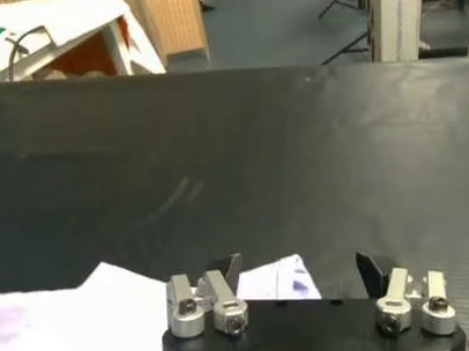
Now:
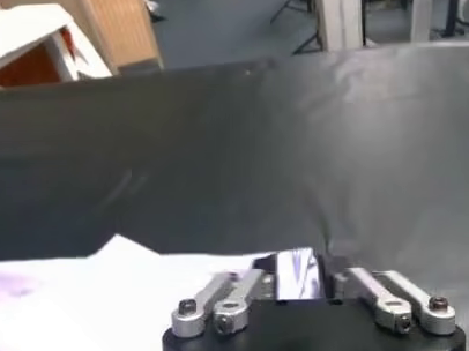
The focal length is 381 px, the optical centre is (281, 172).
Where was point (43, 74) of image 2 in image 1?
[99, 62]
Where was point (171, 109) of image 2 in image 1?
[227, 112]
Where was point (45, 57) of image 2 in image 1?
[102, 45]
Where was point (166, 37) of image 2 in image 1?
[215, 28]
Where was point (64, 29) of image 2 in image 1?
[121, 18]
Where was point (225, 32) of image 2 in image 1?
[273, 26]
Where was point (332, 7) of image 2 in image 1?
[389, 8]
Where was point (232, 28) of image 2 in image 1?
[280, 22]
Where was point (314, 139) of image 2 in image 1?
[378, 158]
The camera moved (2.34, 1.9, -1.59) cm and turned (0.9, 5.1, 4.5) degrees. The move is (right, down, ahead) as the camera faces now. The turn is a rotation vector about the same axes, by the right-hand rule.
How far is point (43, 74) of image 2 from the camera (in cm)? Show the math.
In image 1: (99, 62)
Lens distortion: small
Corrected for the turn = (99, 62) rotated by (-0.9, -5.1, -4.5) degrees = (48, 80)
Parallax in y = 80 - 74 = 6 px, too small to triangulate
Estimated depth: about 117.9 cm
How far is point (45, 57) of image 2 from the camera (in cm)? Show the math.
In image 1: (102, 45)
Lens distortion: small
Corrected for the turn = (102, 45) rotated by (-0.9, -5.1, -4.5) degrees = (50, 62)
Parallax in x = 50 - 45 = 5 px, too small to triangulate
Estimated depth: about 113.9 cm
